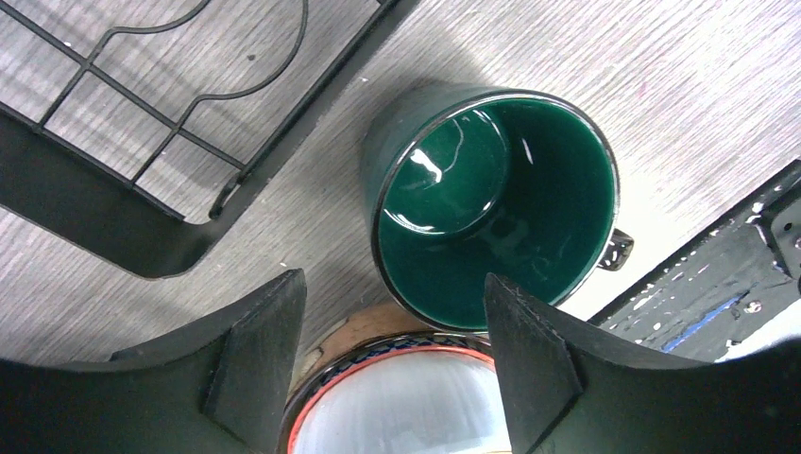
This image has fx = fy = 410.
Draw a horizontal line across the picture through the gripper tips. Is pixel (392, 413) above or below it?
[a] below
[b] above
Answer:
a
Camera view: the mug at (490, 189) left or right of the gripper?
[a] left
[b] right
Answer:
b
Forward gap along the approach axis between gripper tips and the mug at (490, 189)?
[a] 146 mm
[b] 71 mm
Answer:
b
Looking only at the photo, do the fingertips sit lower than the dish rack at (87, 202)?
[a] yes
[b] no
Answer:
a
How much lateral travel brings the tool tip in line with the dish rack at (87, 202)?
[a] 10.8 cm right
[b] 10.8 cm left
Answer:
b
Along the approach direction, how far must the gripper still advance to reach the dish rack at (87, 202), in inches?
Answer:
0.7 in
